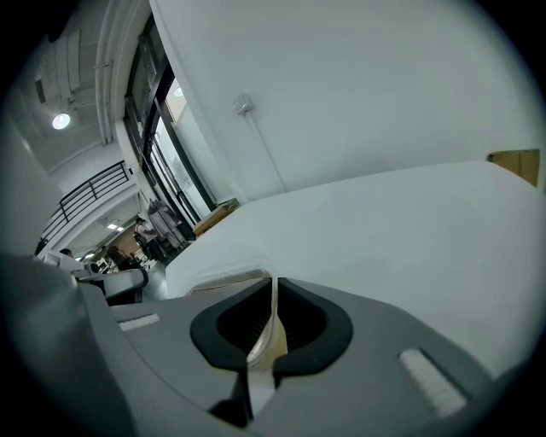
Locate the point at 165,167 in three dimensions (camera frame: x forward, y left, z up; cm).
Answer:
(193.3, 207.6, 90.9)

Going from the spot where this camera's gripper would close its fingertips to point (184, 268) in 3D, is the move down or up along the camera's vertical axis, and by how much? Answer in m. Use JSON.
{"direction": "down", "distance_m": 0.146}

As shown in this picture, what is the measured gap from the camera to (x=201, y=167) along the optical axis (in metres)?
1.499

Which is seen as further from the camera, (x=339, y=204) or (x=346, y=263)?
(x=339, y=204)

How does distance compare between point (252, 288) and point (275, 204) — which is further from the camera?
point (275, 204)

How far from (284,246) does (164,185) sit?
3492 mm

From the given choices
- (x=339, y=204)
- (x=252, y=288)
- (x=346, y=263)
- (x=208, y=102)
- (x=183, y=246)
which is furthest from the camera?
(x=183, y=246)

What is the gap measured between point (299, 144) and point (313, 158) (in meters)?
0.087

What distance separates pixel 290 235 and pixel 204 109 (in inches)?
36.60

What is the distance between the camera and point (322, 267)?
201 mm

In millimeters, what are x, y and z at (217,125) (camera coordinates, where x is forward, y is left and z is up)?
(653, 341, 553)

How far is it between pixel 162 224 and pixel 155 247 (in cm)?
134.1

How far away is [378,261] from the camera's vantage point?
156mm

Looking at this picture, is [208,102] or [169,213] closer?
[208,102]

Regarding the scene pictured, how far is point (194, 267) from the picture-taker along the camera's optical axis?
384 millimetres

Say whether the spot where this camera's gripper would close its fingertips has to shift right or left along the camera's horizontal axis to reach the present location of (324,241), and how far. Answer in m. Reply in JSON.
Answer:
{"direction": "right", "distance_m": 0.111}

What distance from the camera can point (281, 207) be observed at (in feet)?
1.653

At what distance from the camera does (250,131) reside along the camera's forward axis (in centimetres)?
59.6

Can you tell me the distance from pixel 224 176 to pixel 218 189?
832 mm

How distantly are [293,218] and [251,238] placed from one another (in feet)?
0.490

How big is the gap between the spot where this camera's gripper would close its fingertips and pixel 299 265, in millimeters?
140

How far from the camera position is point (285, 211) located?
464 mm

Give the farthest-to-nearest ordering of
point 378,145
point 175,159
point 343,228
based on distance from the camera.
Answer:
1. point 175,159
2. point 378,145
3. point 343,228

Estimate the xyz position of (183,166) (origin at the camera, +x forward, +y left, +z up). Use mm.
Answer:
(1628, 1349, 727)

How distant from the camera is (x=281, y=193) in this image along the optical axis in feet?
2.372

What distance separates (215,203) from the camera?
175.6 centimetres

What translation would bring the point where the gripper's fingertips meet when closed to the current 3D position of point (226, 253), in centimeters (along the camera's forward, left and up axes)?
(27.3, 14.1, -6.6)
